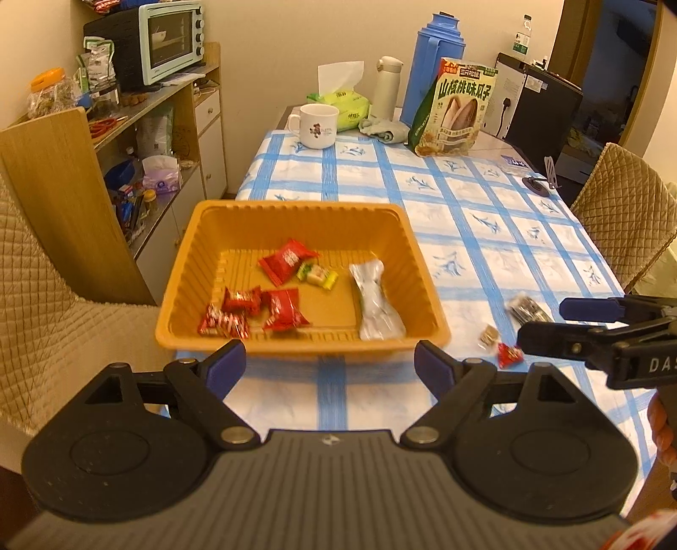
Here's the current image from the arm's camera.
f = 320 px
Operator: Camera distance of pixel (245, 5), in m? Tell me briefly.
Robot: In camera coordinates, pixel (245, 5) has a depth of 0.939 m.
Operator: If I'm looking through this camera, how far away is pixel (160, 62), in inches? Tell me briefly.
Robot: Pixel (160, 62) sits 31.7 in from the camera.
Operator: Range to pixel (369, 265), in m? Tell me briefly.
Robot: In this image, the depth of pixel (369, 265) is roughly 0.389 m.
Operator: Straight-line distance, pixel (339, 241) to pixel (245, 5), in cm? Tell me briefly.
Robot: distance from pixel (339, 241) to pixel (245, 5) is roughly 122.6 cm
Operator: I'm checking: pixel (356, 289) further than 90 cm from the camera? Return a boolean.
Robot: false
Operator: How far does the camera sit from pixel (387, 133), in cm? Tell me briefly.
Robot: The estimated depth of pixel (387, 133) from the camera is 69.1 cm.
